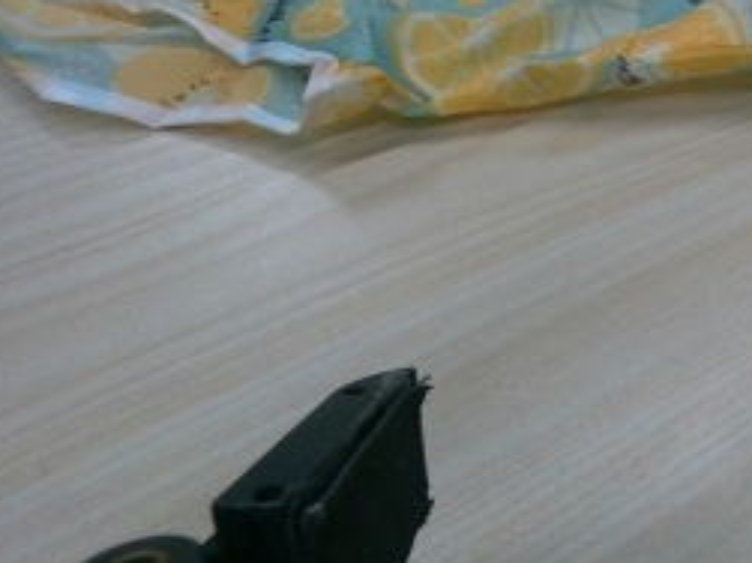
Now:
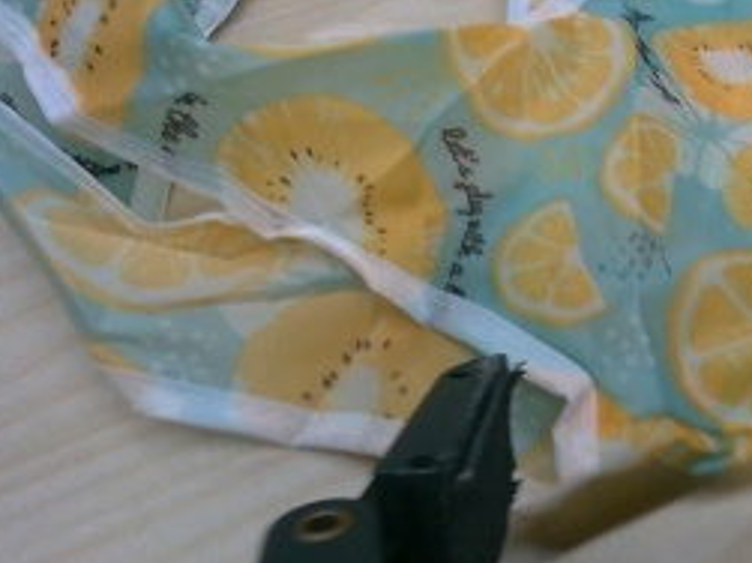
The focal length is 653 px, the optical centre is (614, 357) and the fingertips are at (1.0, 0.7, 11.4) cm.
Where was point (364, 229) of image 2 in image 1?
[203, 10]
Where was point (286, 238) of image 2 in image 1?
[146, 12]
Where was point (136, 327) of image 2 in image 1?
[41, 50]
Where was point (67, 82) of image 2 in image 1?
out of view
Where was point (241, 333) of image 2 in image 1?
[116, 60]
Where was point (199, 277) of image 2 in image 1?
[84, 24]
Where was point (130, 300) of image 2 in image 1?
[36, 35]
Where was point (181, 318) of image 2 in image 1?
[73, 48]
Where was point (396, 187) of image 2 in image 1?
out of view
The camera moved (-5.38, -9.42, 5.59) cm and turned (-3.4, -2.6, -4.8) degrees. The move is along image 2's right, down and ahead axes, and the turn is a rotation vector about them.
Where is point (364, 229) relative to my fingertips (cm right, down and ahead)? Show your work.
In image 1: (203, 10)
Lens distortion: small
With the camera's turn undone = (203, 10) rotated by (3.4, 2.6, 4.8) degrees = (262, -64)
Shift in y = -64 − 229 = -293 px
Pixels from centre = -64 − 357 = -421 px
Depth = (focal length × move down − pixels from centre × move ahead) / shift = (653 × (-9.42) − (-421) × 5.59) / (-293) = (-6151.26 − (-2353.39)) / (-293) = -3797.87 / (-293) = 13.0 cm
Right of the camera = (x − centre x) × depth / focal length = (364 − 614) × 13.0 / 653 = -5.0 cm
Down from the camera = (y − centre y) × depth / focal length = (229 − 357) × 13.0 / 653 = -2.5 cm
From the fingertips = (right, down, depth) − fingertips = (-5.0, -2.5, 13.0) − (1.0, 0.7, 11.4) = (-6.0, -3.2, 1.6) cm
Would the fingertips close on that exact spot? no
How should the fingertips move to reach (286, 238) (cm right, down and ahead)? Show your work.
In image 1: (146, 12)
Lens distortion: small
With the camera's turn undone = (146, 12) rotated by (3.4, 2.6, 4.8) degrees = (206, -65)
Shift in y = -65 − 238 = -303 px
Pixels from centre = -65 − 357 = -422 px
Depth = (focal length × move down − pixels from centre × move ahead) / shift = (653 × (-9.42) − (-422) × 5.59) / (-303) = (-6151.26 − (-2358.98)) / (-303) = -3792.28 / (-303) = 12.5 cm
Right of the camera = (x − centre x) × depth / focal length = (286 − 614) × 12.5 / 653 = -6.3 cm
Down from the camera = (y − centre y) × depth / focal length = (238 − 357) × 12.5 / 653 = -2.3 cm
From the fingertips = (right, down, depth) − fingertips = (-6.3, -2.3, 12.5) − (1.0, 0.7, 11.4) = (-7.3, -3.0, 1.1) cm
Would the fingertips close on that exact spot? no
